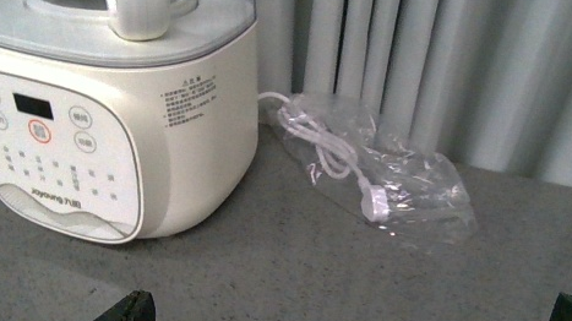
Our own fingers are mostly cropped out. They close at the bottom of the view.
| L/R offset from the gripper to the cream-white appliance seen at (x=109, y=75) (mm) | left: 136 |
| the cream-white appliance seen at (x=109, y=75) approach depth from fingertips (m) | 0.238 |
